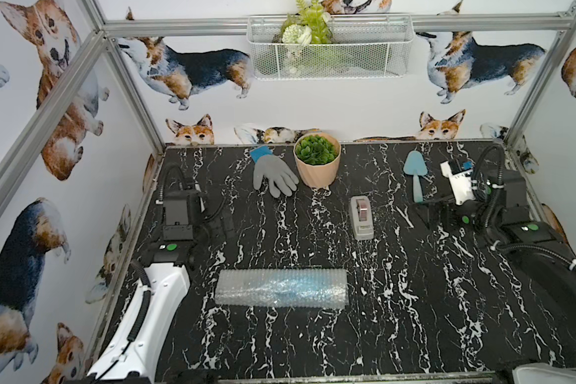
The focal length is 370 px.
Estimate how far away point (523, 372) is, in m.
0.64
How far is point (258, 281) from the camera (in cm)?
86.1
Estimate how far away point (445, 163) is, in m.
0.75
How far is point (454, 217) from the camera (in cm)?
73.8
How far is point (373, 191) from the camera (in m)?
1.11
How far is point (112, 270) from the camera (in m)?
1.00
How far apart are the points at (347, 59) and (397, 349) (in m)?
0.68
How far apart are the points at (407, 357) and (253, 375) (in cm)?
34.0
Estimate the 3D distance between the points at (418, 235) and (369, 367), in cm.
37.0
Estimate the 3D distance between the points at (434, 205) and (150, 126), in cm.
91.2
